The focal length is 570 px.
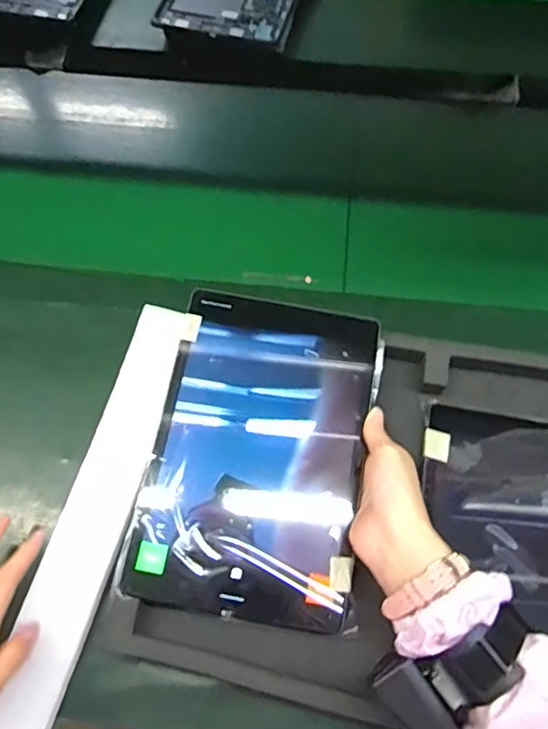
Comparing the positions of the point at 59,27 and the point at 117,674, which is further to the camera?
the point at 59,27

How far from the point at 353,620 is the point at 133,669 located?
167 mm

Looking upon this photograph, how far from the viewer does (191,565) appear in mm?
412

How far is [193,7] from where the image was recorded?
0.770 metres

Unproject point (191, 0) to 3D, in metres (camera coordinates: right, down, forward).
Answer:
(-0.110, -0.487, 0.772)

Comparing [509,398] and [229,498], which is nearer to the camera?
[229,498]

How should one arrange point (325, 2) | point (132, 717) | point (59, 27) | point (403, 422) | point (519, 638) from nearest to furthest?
point (519, 638), point (132, 717), point (403, 422), point (59, 27), point (325, 2)

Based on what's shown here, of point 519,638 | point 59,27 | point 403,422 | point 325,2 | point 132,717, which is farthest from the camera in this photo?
point 325,2

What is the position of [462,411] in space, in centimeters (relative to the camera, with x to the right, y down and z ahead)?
(17.2, 4.3, 52.0)

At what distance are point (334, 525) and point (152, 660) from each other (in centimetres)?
16.7

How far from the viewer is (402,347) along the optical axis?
50.5 centimetres

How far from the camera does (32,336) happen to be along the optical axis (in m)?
0.539

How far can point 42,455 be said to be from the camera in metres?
0.491

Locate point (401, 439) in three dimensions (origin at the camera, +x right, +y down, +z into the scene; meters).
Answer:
(0.106, 0.063, 0.477)

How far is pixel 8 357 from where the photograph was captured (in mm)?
536

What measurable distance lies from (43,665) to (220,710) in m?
0.133

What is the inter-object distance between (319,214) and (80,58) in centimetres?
40.2

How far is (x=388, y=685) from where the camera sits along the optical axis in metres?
0.340

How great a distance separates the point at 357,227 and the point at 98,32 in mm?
460

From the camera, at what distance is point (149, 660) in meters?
0.419

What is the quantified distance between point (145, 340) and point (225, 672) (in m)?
0.276

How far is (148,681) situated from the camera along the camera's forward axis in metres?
0.417
